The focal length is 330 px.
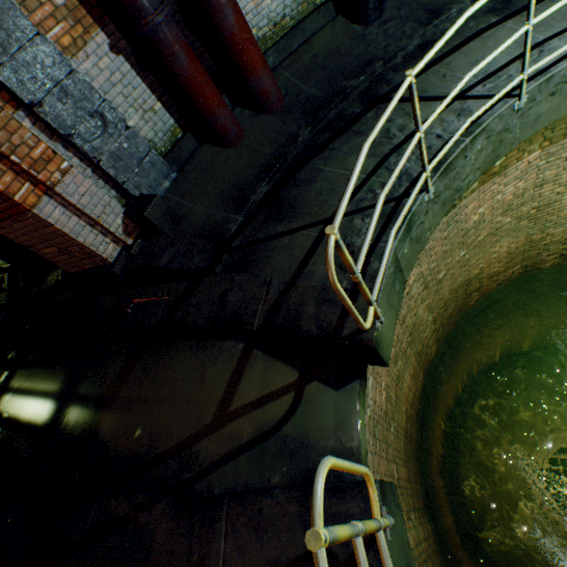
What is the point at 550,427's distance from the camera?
10.6m

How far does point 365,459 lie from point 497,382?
10753 millimetres

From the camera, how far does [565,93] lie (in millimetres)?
3516

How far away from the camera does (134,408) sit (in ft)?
12.6

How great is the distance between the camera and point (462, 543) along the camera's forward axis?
9718mm

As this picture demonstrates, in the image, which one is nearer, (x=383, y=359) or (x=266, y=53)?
(x=383, y=359)

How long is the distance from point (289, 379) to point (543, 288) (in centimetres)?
758

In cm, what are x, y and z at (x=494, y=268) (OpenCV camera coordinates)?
(426, -32, 663)

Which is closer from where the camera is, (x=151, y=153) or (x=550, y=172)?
(x=151, y=153)

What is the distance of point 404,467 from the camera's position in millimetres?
5241

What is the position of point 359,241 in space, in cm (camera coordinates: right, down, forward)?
(77, -43, 333)

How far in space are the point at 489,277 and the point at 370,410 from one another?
4.73m

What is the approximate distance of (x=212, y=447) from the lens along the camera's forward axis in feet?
10.5

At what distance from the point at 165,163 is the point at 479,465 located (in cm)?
1240

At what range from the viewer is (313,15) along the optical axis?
196 inches

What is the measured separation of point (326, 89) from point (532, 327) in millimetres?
9158

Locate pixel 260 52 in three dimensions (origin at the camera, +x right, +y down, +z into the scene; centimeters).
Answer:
(-32, -319, 440)

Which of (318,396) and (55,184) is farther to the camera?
(55,184)

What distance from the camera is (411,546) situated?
4.17 m

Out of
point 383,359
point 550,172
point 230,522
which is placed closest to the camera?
point 230,522

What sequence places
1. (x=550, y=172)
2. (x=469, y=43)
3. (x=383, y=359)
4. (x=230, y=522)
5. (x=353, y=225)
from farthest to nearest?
(x=550, y=172), (x=469, y=43), (x=353, y=225), (x=383, y=359), (x=230, y=522)

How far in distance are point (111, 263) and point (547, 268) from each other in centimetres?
842

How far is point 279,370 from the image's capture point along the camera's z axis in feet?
11.1
